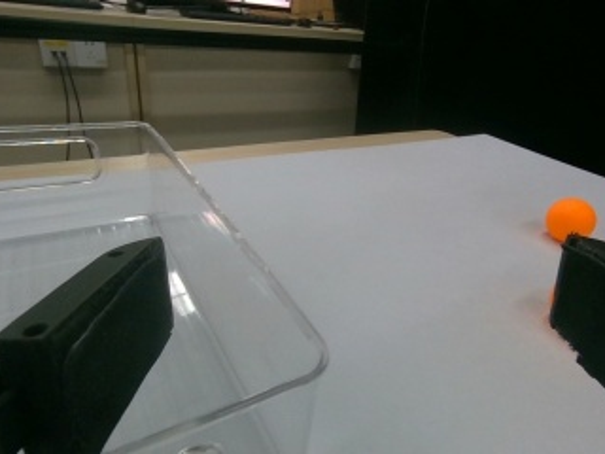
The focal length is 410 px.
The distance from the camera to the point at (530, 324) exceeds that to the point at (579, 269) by 18.3 centimeters.
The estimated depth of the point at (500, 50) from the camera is 105.0 centimeters.
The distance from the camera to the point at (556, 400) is 20.5 centimeters.
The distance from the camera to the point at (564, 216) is 34.5 centimeters.
